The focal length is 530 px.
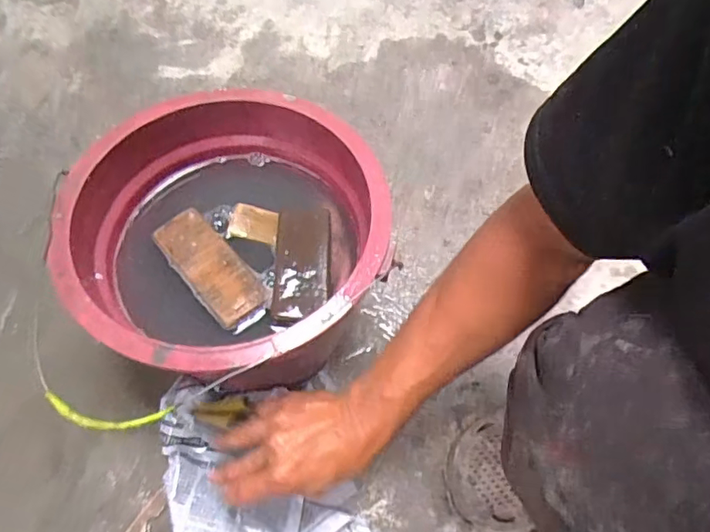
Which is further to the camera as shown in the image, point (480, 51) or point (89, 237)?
point (480, 51)

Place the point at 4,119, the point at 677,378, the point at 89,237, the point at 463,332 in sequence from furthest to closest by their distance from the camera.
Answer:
1. the point at 4,119
2. the point at 89,237
3. the point at 463,332
4. the point at 677,378

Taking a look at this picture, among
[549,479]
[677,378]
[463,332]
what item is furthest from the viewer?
[463,332]

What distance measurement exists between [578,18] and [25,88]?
0.899 metres

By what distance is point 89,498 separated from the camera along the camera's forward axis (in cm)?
55.3

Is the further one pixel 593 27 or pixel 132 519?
pixel 593 27

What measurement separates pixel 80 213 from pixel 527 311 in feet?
1.273

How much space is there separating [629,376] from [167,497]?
1.550 feet

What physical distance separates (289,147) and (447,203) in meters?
0.257

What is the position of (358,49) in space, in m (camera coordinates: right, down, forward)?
(0.006, -0.351, 0.868)

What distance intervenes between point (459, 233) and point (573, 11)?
0.513m

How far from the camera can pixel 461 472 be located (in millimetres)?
511

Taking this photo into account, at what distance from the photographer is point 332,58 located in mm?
856

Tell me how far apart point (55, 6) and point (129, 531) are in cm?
88.3

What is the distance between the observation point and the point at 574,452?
0.203 meters

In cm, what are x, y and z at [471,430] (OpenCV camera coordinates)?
(11.9, 16.8, 54.6)

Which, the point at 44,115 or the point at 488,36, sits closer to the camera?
the point at 44,115

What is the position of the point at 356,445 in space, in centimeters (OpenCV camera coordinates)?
(0.2, 14.4, 42.9)

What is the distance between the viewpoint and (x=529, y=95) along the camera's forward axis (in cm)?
81.5

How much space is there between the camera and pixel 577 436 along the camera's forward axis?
0.669ft

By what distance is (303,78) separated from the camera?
837 mm

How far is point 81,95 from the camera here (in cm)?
81.2

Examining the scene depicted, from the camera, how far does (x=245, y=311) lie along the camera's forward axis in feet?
1.579
